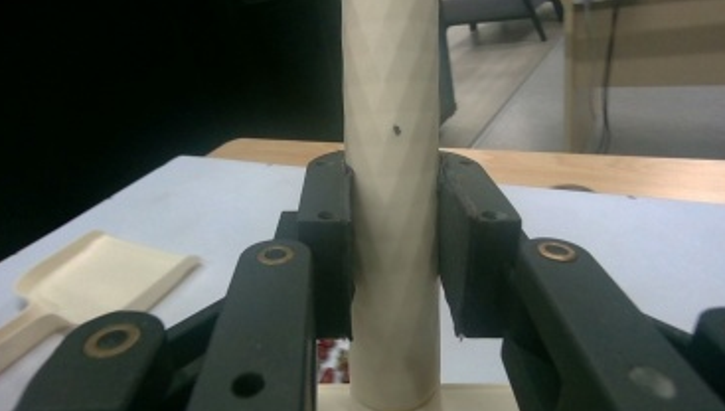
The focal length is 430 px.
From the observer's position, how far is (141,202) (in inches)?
21.49

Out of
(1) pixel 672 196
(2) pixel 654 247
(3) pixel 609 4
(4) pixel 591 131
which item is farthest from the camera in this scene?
(4) pixel 591 131

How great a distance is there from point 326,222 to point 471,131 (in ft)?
6.95

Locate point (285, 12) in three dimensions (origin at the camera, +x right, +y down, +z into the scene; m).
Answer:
(-0.215, -0.538, 1.180)

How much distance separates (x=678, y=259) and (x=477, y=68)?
2892 mm

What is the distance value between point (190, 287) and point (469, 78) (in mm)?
2700

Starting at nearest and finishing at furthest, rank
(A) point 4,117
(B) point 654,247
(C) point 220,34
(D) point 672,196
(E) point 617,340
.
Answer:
(E) point 617,340 < (B) point 654,247 < (D) point 672,196 < (A) point 4,117 < (C) point 220,34

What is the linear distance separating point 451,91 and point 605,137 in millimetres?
773

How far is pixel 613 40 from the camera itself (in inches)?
48.68

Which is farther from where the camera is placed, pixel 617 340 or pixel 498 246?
pixel 498 246

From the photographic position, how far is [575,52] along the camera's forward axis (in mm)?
1324

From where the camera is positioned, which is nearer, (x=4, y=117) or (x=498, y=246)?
(x=498, y=246)

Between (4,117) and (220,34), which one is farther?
(220,34)

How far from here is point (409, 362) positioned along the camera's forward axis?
87 mm

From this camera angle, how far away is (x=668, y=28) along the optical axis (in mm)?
1138

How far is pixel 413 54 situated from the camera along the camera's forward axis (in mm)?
88

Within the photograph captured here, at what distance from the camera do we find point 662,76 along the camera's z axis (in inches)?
47.32

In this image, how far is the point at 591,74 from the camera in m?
1.32

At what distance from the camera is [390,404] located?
8.6cm

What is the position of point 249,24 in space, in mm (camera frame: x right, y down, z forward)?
(-293, -470, 1098)

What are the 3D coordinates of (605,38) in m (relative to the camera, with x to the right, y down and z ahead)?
(0.715, -0.492, 1.249)

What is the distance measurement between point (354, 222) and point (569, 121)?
1.56m

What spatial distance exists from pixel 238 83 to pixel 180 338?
1119 millimetres
